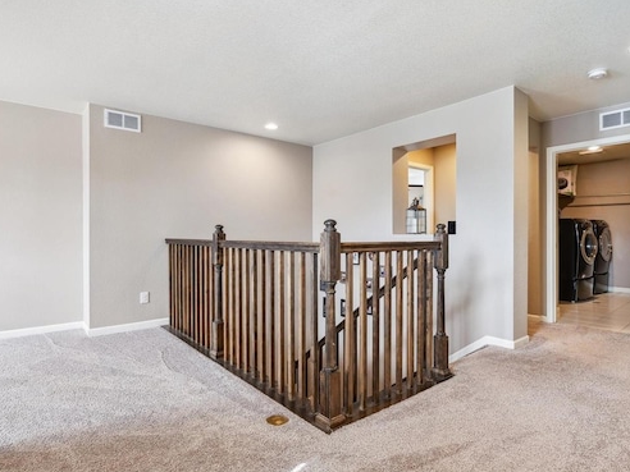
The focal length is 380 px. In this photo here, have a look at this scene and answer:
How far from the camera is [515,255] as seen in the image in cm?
329

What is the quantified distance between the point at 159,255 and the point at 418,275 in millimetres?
3012

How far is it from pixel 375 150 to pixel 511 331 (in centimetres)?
259

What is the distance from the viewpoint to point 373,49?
8.70ft

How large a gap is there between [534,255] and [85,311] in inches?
198

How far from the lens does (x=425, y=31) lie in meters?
2.40

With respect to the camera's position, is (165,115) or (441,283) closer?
(441,283)

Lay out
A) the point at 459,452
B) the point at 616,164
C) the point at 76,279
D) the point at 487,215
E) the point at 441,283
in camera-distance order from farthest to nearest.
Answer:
the point at 616,164 > the point at 76,279 > the point at 487,215 > the point at 441,283 > the point at 459,452

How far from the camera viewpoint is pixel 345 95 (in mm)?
3581

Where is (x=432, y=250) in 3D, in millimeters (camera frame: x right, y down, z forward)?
(822, 98, 2630)

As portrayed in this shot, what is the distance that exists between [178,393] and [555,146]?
174 inches

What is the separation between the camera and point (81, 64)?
2996 millimetres

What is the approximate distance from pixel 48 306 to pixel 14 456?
268 centimetres

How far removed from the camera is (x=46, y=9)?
2256 mm

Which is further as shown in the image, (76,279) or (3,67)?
(76,279)

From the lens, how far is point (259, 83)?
10.9ft

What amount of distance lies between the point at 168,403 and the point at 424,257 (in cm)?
187

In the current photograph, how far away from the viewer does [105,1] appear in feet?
7.11

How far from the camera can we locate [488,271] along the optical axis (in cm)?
347

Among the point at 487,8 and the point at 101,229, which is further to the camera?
the point at 101,229

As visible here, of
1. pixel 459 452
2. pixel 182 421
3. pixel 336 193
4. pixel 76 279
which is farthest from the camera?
pixel 336 193

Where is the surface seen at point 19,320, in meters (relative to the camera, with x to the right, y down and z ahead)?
(-2.95, 0.85, 3.95)

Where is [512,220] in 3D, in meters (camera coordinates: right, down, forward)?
(1.74, -0.14, 3.27)
